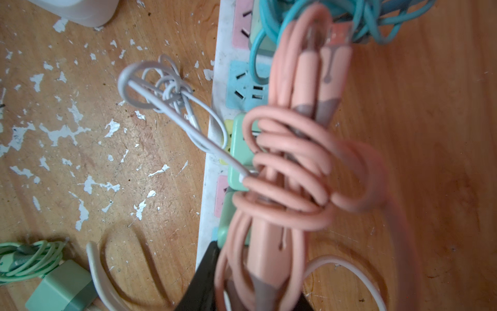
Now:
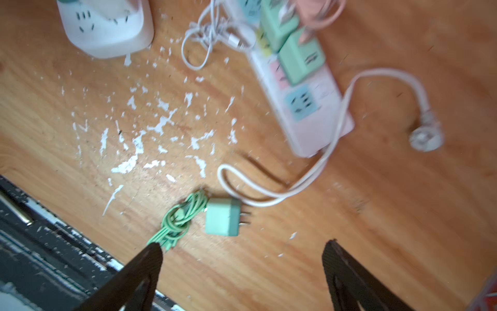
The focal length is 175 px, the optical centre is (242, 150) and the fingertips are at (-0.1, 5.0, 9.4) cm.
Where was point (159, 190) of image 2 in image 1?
[14, 207]
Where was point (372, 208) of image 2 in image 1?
out of view
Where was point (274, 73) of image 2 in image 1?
[221, 191]
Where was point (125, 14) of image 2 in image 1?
out of view
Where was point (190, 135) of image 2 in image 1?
[88, 171]
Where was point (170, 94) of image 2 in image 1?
[92, 106]
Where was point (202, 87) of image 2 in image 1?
[136, 127]
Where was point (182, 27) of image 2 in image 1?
[154, 36]
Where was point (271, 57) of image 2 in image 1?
[224, 170]
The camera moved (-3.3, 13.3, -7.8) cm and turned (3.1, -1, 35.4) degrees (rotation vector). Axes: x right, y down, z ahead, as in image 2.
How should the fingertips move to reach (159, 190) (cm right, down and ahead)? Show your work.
Same point in image 1: (14, 207)
Lens distortion: small
Without the rotation = (14, 207) rotated by (-3.1, 1, -35.4) degrees = (92, 340)
Disparity in y = 340 − 190 = 150 px
Pixels from centre = 340 − 150 = 190 px
Depth = (focal length × move down − pixels from centre × move ahead) ÷ disparity = (175 × 13.3 − 190 × (-7.8)) ÷ 150 = (2327.5 − (-1482)) ÷ 150 = 3809.5 ÷ 150 = 25.4 cm
Right of the camera ≈ -12.1 cm
Down from the camera ≈ 5.5 cm
Offset = (right, down, depth) − fingertips = (-12.1, 5.5, 25.4) − (-0.1, 5.0, 9.4) = (-12.0, 0.5, 16.0) cm
Between the fingers? no
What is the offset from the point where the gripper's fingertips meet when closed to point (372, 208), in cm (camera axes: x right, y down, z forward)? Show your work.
Same point in image 1: out of view, so can't triangulate
Depth by eye ≈ 26.3 cm
Right of the camera ≈ 19.6 cm
Down from the camera ≈ 8.2 cm
Offset = (right, down, depth) − fingertips = (19.6, 8.2, 26.3) − (-0.1, 5.0, 9.4) = (19.7, 3.2, 16.9) cm
Between the fingers? no
